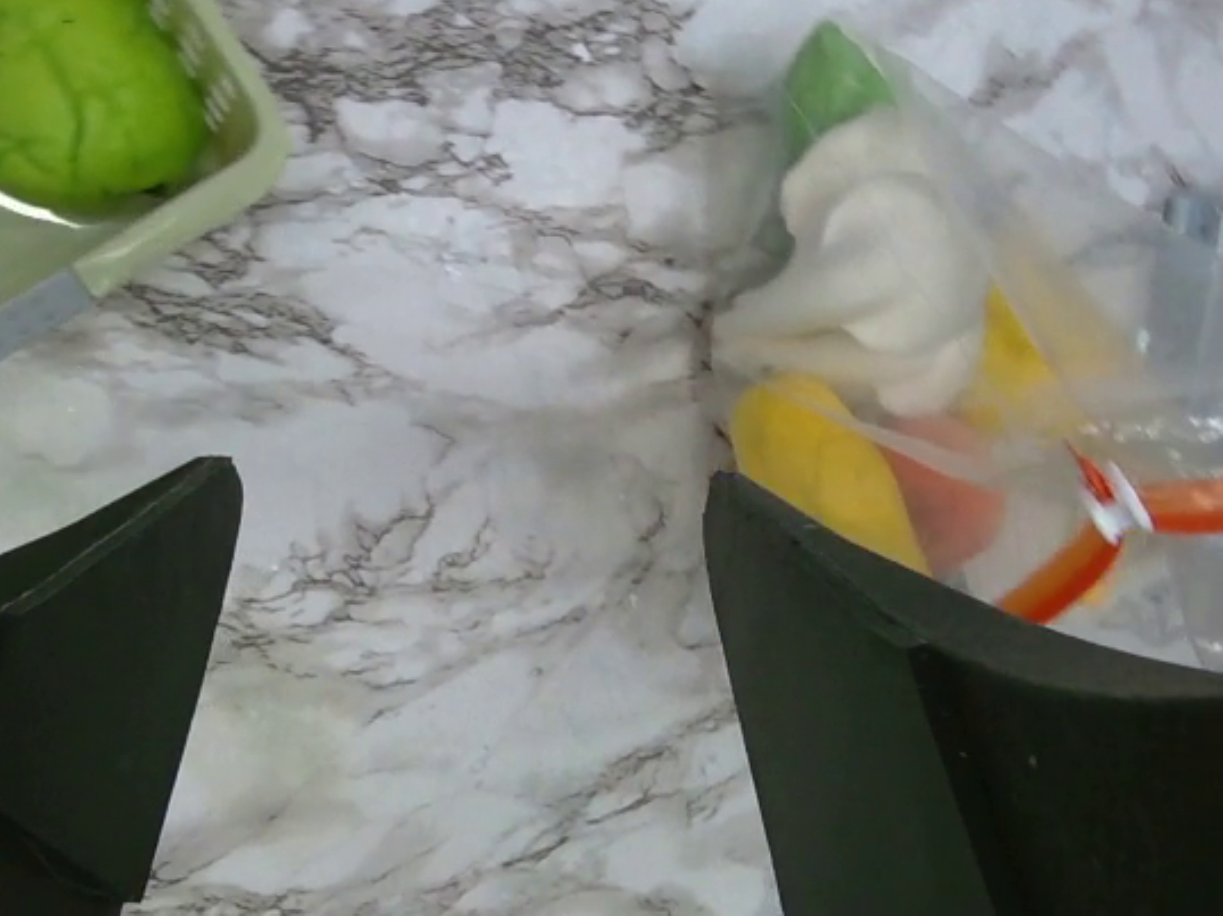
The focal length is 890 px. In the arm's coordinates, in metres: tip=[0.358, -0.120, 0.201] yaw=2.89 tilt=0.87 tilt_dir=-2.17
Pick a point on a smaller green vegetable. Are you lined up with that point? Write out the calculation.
Smaller green vegetable: pixel (837, 85)
Going straight down, the gripper lands at: (293, 400)
Offset right in the image ≈ 0.191 m
Offset up in the image ≈ 0.115 m
Image right, in the arm's axes = (cos(yaw), sin(yaw)) = (cos(2.89), sin(2.89)) = (-0.969, 0.249)
Image up, in the arm's axes = (-sin(yaw), cos(yaw)) = (-0.249, -0.969)
Move = offset right · image right + offset up · image up = 0.191 · (-0.969, 0.249) + 0.115 · (-0.249, -0.969) = (-0.214, -0.064) m
Goal = tip + move = (0.358, -0.120) + (-0.214, -0.064) = (0.144, -0.184) m
Length of the move = √((-0.214)² + (-0.064)²) = 0.223 m
Lined up (within 0.02 m)? 0.223 ≥ 0.02, so no
